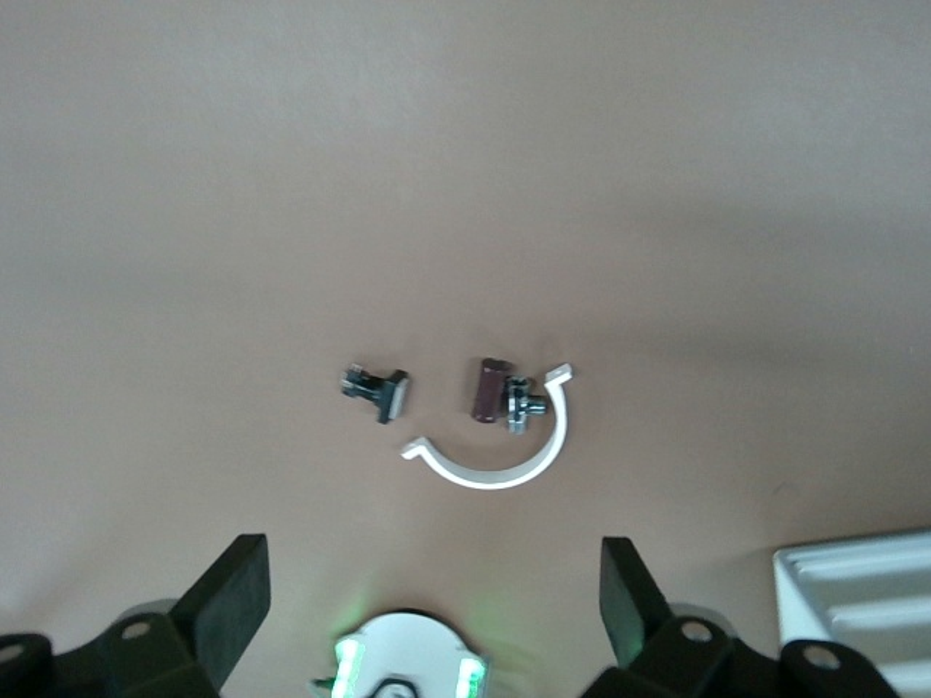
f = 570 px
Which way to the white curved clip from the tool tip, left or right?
left

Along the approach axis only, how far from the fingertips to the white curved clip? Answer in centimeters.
43.4 centimeters

